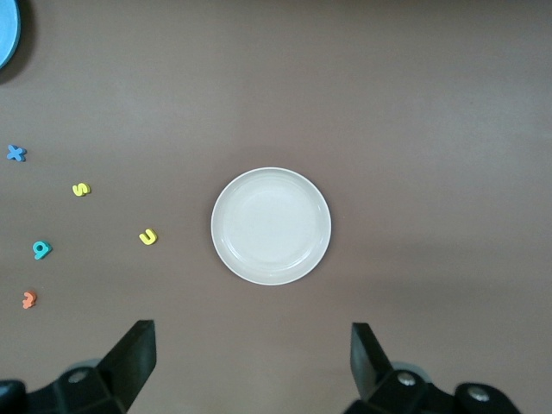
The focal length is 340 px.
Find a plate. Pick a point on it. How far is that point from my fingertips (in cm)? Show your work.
Where the fingertips would meet: at (256, 329), depth ≈ 16.4 cm
Plate: at (271, 222), depth ≈ 57.1 cm
Ahead = object depth - fingertip depth = 57.1 - 16.4 = 40.7 cm
Right of the fingertips ≈ -0.1 cm
Down from the fingertips ≈ -3.6 cm
Total distance = √(ahead² + right² + down²) = √(40.7² + (-0.1)² + (-3.6)²) = 40.9 cm
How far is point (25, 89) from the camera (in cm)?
55.3
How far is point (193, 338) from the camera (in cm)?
60.9
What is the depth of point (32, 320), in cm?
61.1
